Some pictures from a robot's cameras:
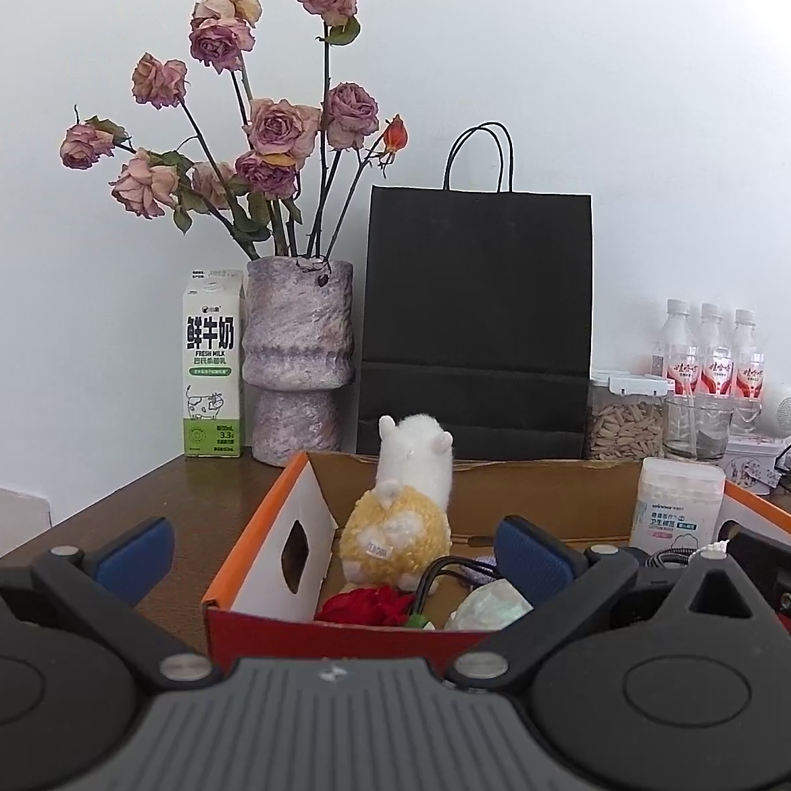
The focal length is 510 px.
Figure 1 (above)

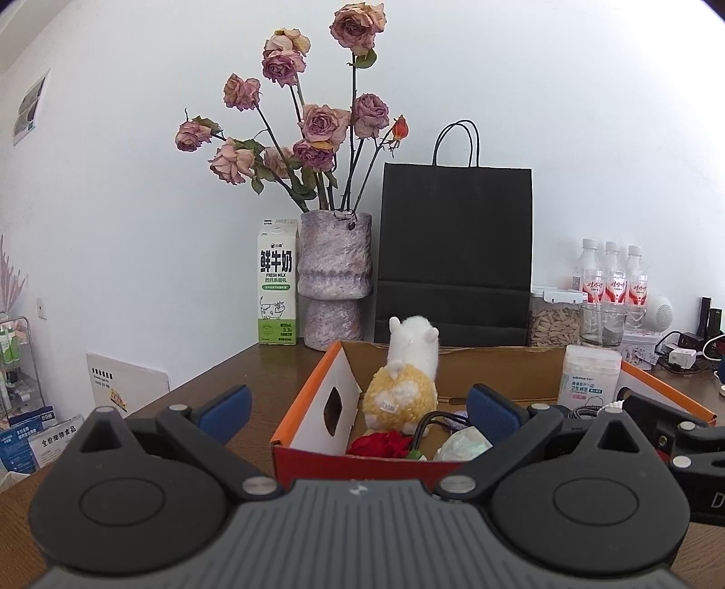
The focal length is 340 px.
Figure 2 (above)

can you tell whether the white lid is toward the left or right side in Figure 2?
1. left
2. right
2. right
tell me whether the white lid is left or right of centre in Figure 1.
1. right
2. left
1. right
